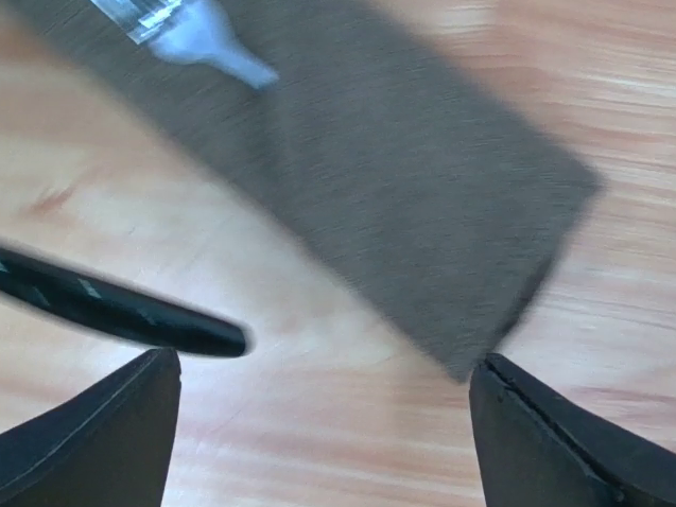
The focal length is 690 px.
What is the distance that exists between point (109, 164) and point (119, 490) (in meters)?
0.19

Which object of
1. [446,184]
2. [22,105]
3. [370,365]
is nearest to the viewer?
[446,184]

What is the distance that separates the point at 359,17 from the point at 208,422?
0.16 metres

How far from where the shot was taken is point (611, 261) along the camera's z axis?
0.821 ft

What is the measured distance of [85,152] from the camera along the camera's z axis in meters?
0.28

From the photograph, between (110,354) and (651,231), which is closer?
(651,231)

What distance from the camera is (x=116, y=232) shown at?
27.5 centimetres

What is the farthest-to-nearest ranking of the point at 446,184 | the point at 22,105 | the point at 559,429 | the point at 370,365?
the point at 22,105 → the point at 370,365 → the point at 446,184 → the point at 559,429

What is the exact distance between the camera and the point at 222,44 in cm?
25.5

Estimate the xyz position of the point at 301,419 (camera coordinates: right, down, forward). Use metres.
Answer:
(-0.014, 0.065, 0.263)

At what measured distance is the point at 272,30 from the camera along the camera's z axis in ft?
0.81

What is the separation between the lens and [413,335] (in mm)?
239

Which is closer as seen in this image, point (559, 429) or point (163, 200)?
point (559, 429)

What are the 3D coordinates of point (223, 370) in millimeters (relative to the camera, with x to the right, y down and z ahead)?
(-45, 46, 268)

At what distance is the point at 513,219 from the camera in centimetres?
22.7

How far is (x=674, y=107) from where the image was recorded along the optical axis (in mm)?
249

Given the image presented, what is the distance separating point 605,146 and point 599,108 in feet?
0.05

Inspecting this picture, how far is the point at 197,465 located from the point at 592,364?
0.513 feet

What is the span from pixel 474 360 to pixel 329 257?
0.06m

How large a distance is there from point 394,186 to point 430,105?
3.0 centimetres

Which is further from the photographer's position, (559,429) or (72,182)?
(72,182)

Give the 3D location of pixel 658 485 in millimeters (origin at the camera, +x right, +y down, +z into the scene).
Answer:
(36, 26, 76)

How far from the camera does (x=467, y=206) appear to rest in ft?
0.76
